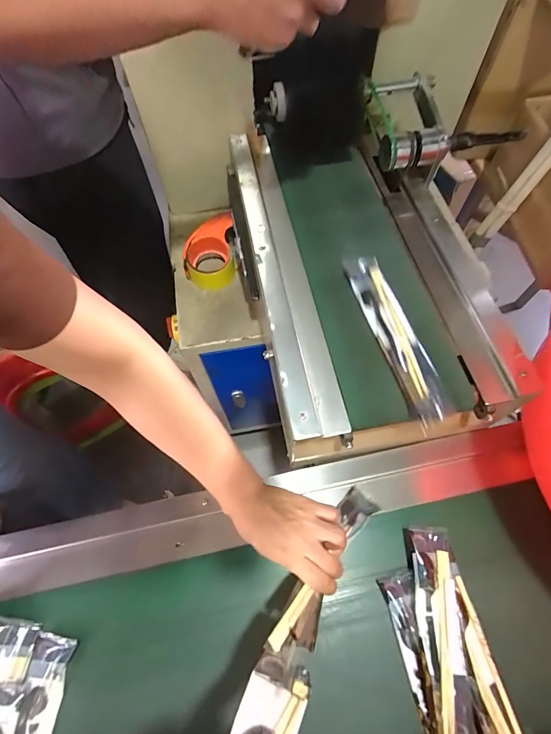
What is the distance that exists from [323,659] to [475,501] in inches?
10.92

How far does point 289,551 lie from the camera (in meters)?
0.386

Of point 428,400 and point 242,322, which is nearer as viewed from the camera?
point 428,400

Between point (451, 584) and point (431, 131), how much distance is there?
0.614 metres

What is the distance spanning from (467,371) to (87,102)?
65.2cm

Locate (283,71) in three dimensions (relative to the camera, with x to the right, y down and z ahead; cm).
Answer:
(1.4, -53.8, 65.6)

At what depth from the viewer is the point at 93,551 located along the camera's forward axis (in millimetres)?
481

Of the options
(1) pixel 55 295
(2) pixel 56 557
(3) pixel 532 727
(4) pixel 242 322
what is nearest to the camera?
(1) pixel 55 295

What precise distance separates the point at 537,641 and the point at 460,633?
94 mm

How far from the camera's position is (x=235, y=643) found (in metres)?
0.428

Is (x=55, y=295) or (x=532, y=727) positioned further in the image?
(x=532, y=727)

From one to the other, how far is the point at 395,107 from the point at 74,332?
0.625 metres

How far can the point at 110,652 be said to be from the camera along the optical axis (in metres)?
0.433

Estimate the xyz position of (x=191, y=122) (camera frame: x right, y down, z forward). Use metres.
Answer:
(-0.118, -0.344, 0.507)

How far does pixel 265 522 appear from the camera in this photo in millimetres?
398

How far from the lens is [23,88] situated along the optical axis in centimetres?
46.4

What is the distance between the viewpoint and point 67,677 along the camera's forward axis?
1.375 feet

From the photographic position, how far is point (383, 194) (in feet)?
1.982

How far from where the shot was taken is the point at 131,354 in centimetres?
31.7

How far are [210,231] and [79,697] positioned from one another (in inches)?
27.35

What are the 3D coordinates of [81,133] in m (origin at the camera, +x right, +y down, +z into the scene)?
(-0.292, -0.352, 0.543)

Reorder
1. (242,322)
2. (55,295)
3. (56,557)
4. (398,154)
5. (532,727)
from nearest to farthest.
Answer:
(55,295) < (532,727) < (56,557) < (398,154) < (242,322)

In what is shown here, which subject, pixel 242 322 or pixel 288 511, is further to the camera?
pixel 242 322
